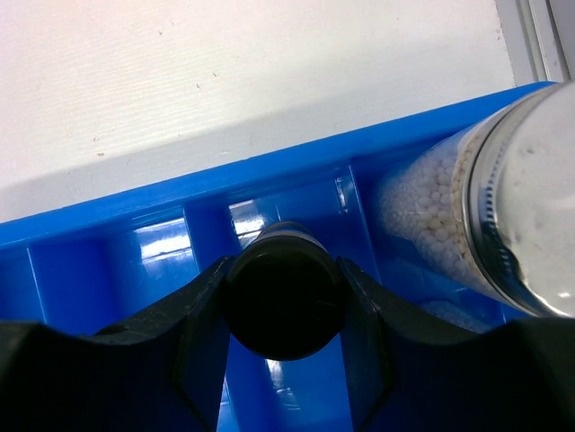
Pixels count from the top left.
Which is further into the scene, the tiny black-capped jar at pixel [282, 310] or pixel [320, 403]? Answer: pixel [320, 403]
Depth reading at pixel [148, 156]? I need it in inches. Round it. Digits only. Answer: 9
what is distance of pixel [304, 123] to the camera
I need it in inches. Round it. Digits only. Answer: 9
Distance from pixel [250, 121] to the tiny black-capped jar at pixel [282, 310]? I need it in inches. Round it. Digits only. Answer: 6
Quick one: depth of pixel [250, 121]? I need it in inches. Round it. Digits only. Answer: 9
